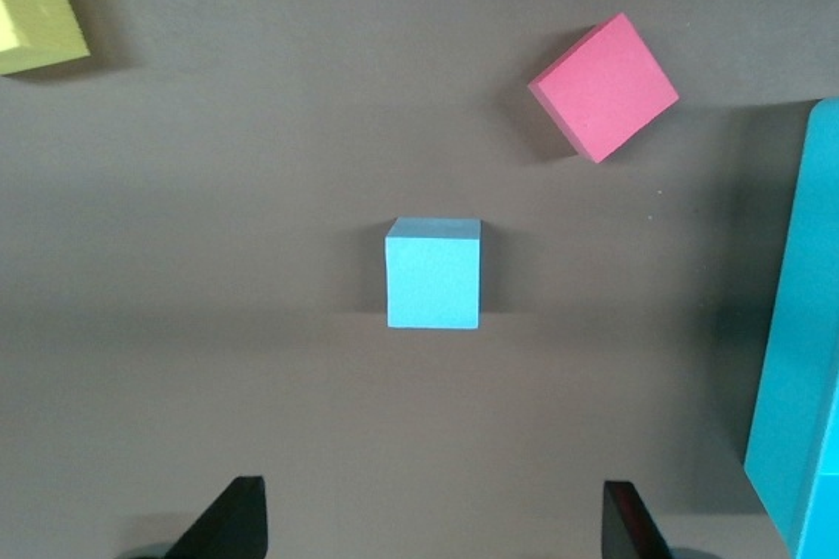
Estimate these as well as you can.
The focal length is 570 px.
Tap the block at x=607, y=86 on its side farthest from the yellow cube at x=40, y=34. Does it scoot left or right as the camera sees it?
left
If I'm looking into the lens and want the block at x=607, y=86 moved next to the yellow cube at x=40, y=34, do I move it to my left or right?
right
